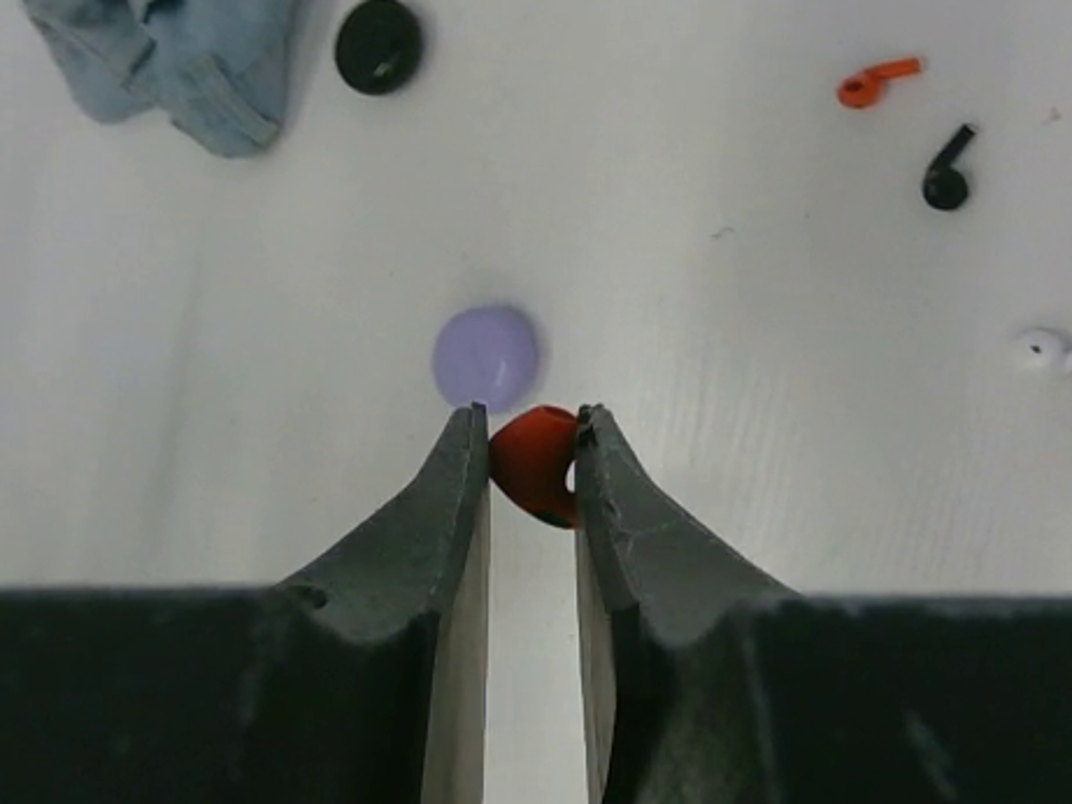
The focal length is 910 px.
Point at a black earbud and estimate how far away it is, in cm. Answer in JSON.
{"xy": [945, 187], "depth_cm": 32.9}
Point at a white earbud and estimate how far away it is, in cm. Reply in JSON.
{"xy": [1042, 349], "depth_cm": 31.1}
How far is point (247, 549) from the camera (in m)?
0.476
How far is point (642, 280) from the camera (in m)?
0.387
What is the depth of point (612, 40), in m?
0.404
